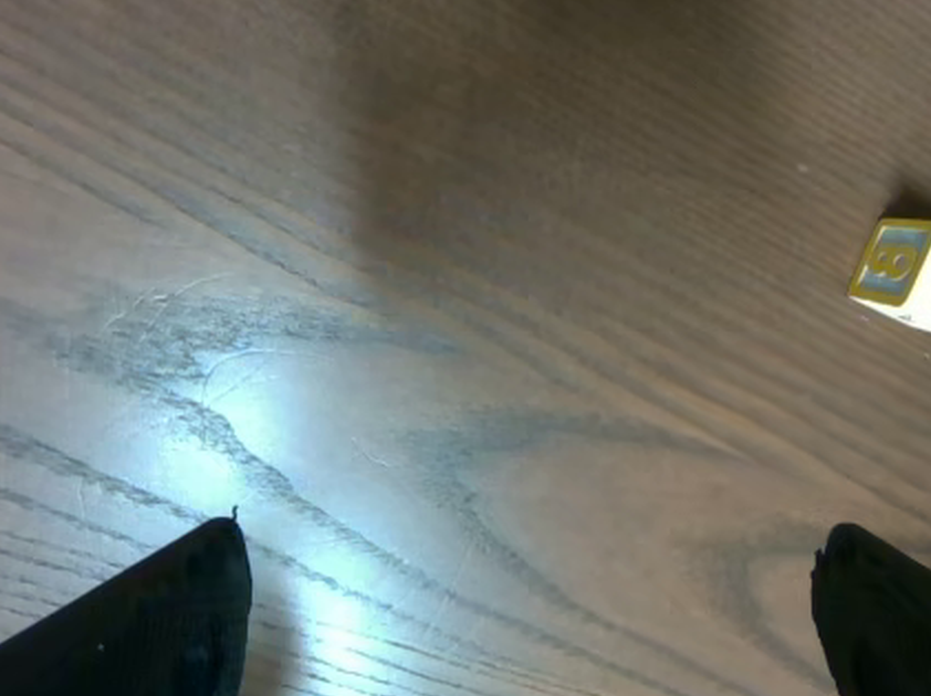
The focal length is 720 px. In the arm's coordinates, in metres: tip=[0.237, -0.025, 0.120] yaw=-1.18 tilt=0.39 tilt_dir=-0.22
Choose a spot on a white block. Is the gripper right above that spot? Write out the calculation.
White block: at (929, 279)
Spot straight below the gripper: (431, 358)
Error right in the picture: about 0.151 m
Error up in the picture: about 0.025 m
Picture right, in the arm's axes = (cos(yaw), sin(yaw)) = (cos(-1.18), sin(-1.18)) = (0.381, -0.925)
Picture up, in the arm's axes = (-sin(yaw), cos(yaw)) = (0.925, 0.381)
Move = error right * picture right + error up * picture up = 0.151 * (0.381, -0.925) + 0.025 * (0.925, 0.381) = (0.081, -0.130) m
New position = tip + move = (0.237, -0.025) + (0.081, -0.130) = (0.318, -0.155) m
Distance to move = sqrt(0.081^2 + (-0.130)^2) = 0.153 m
Lined up (within 0.02 m)? 0.153 >= 0.02, so no
